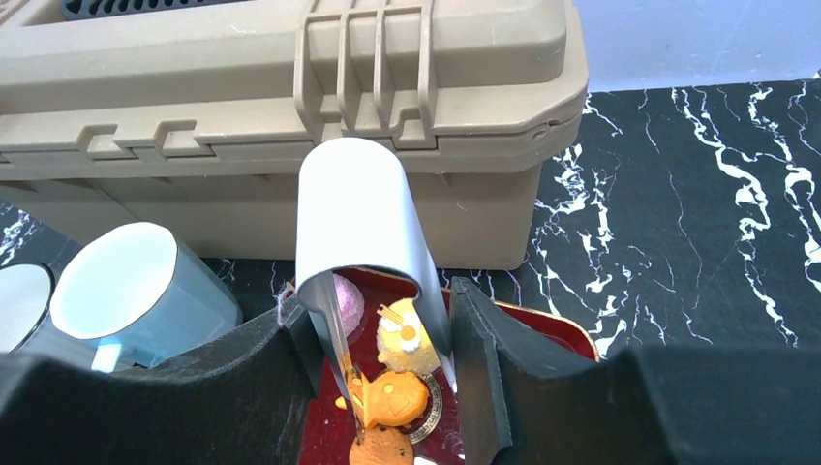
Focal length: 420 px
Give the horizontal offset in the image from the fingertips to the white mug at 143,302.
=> 151 millimeters left.
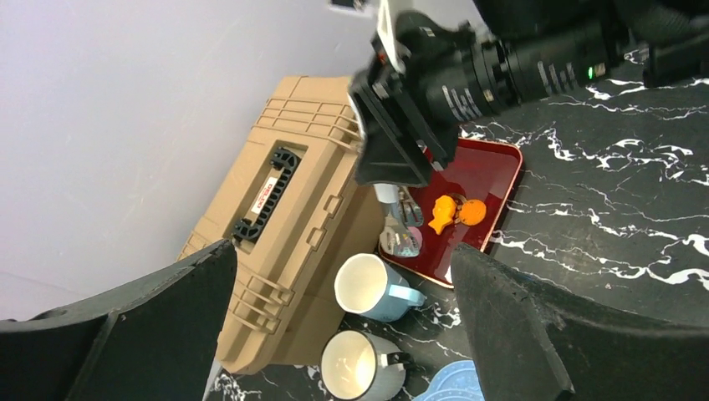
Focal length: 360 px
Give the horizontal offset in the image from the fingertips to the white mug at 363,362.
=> 22 millimeters right.
